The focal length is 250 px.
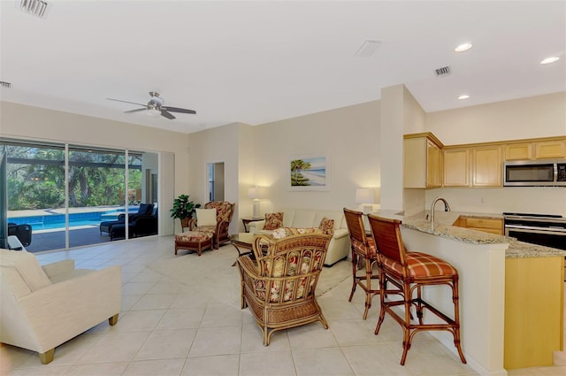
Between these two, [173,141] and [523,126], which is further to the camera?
[173,141]

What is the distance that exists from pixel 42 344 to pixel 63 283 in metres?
0.45

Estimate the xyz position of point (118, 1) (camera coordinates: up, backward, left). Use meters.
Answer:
(1.65, -2.19, 1.45)

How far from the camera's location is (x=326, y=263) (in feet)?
14.4

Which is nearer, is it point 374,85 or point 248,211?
point 374,85

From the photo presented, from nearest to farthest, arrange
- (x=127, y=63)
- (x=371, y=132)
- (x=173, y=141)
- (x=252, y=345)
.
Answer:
(x=252, y=345)
(x=127, y=63)
(x=371, y=132)
(x=173, y=141)

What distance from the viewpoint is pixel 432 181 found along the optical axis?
4.12 meters

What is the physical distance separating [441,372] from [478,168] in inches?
153

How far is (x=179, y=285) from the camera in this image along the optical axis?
3643 millimetres

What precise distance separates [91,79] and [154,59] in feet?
4.68

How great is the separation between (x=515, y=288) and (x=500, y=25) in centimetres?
248

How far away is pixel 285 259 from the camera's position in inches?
88.1

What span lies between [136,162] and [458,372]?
298 inches

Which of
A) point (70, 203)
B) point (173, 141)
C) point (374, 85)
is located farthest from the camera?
point (173, 141)

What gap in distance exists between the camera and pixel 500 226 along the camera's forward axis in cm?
415

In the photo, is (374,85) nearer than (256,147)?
Yes

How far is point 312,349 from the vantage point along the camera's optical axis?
85.6 inches

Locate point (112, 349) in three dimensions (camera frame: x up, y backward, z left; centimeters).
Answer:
(-142, -218, 150)

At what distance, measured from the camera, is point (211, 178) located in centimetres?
740

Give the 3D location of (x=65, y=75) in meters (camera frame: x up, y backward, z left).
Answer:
(1.69, -3.72, 3.27)

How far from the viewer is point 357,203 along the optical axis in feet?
15.9

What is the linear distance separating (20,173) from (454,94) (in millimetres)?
8426

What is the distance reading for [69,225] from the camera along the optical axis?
568 cm
